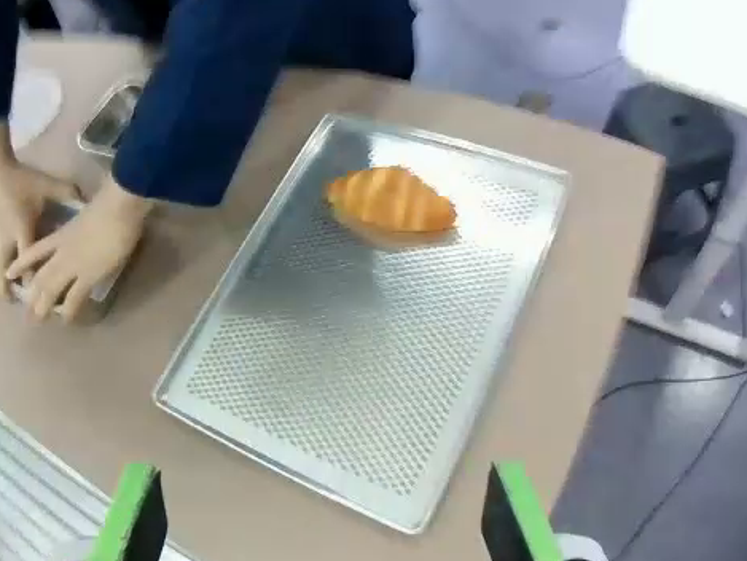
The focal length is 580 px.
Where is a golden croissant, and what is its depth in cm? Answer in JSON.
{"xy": [392, 201], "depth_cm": 57.7}
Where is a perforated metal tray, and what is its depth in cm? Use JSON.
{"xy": [352, 360], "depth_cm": 56.0}
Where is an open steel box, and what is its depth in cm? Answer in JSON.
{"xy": [112, 115], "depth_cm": 76.5}
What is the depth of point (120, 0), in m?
0.769
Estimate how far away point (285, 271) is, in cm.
62.3
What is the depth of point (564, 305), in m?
0.533
